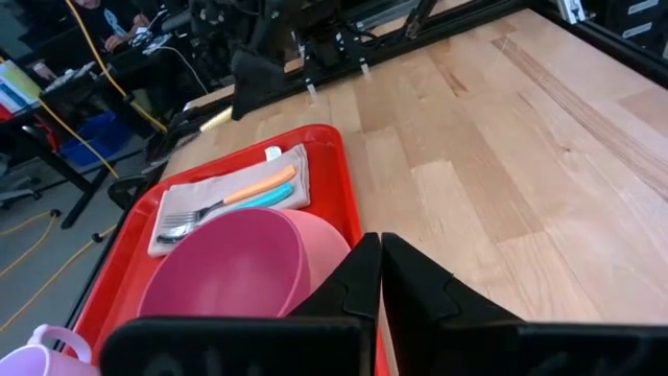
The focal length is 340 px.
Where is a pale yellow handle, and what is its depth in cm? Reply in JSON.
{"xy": [286, 173], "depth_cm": 45.8}
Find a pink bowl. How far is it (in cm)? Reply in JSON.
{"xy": [233, 273], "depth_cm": 33.1}
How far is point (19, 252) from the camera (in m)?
2.543
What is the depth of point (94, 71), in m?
1.845
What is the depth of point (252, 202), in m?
0.454
